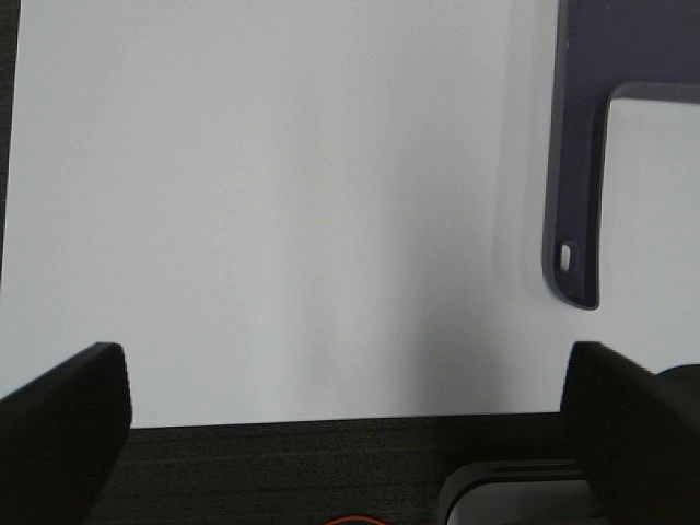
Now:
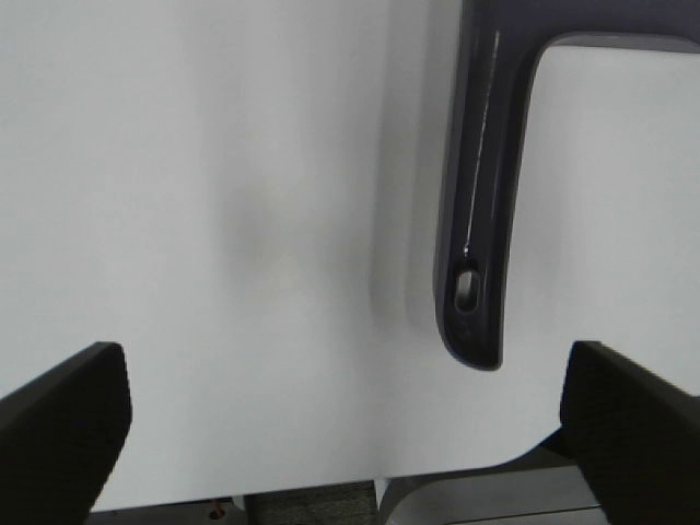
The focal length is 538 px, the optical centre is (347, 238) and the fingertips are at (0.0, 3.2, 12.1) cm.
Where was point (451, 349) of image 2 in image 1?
[559, 296]
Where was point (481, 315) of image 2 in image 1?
[580, 273]
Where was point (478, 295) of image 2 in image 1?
[578, 261]
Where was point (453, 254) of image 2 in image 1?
[557, 234]
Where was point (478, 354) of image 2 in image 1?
[580, 299]
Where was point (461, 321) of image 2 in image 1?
[565, 278]
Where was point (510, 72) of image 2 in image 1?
[591, 108]
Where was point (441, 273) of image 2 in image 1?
[549, 248]
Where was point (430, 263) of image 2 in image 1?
[538, 246]
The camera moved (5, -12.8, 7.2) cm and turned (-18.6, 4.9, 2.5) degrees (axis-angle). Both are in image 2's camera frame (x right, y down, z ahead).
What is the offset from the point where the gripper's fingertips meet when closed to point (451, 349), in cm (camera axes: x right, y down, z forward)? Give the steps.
Match in image 1: (559, 296)
Lens distortion: small
Corrected for the turn = (559, 296) rotated by (18.6, -4.9, -2.5) degrees = (509, 112)
Parallax in y = 112 - 349 = -237 px
Pixels from centre = 112 - 238 = -126 px
Depth = (focal length * move down - pixels from centre * move ahead) / parallax = (538 * (-12.8) - (-126) * 7.2) / (-237) = (-6886.4 - (-907.2)) / (-237) = -5979.2 / (-237) = 25.2 cm
Right of the camera = (x - centre x) * depth / focal length = (451 - 347) * 25.2 / 538 = 4.9 cm
Down from the camera = (y - centre y) * depth / focal length = (349 - 238) * 25.2 / 538 = 5.2 cm
Offset = (right, down, depth) - fingertips = (4.9, 5.2, 25.2) - (0.0, 3.2, 12.1) = (4.9, 2.0, 13.1) cm
Is that point where the fingertips would close? no
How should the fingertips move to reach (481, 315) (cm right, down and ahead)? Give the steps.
Match in image 1: (580, 273)
Lens distortion: small
Corrected for the turn = (580, 273) rotated by (18.6, -4.9, -2.5) degrees = (531, 87)
Parallax in y = 87 - 315 = -228 px
Pixels from centre = 87 - 238 = -151 px
Depth = (focal length * move down - pixels from centre * move ahead) / parallax = (538 * (-12.8) - (-151) * 7.2) / (-228) = (-6886.4 - (-1087.2)) / (-228) = -5799.2 / (-228) = 25.4 cm
Right of the camera = (x - centre x) * depth / focal length = (481 - 347) * 25.4 / 538 = 6.3 cm
Down from the camera = (y - centre y) * depth / focal length = (315 - 238) * 25.4 / 538 = 3.6 cm
Offset = (right, down, depth) - fingertips = (6.3, 3.6, 25.4) - (0.0, 3.2, 12.1) = (6.3, 0.4, 13.3) cm
Is that point where the fingertips would close? no
